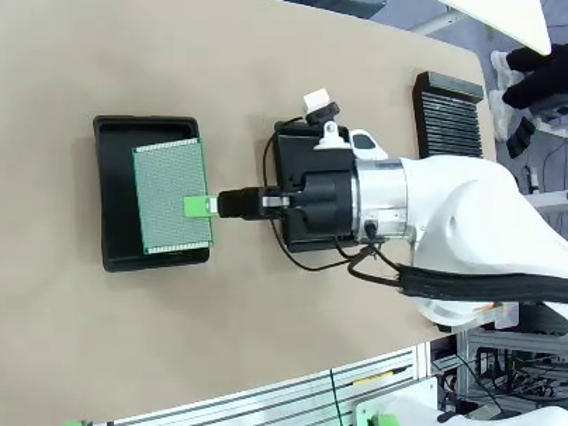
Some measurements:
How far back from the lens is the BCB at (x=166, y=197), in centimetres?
55.5 cm
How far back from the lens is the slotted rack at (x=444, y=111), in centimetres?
88.5 cm
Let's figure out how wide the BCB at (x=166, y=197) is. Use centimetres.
7.7 cm
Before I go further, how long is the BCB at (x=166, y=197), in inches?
4.8 in
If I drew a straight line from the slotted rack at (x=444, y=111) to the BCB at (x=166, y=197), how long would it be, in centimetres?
62.8 cm
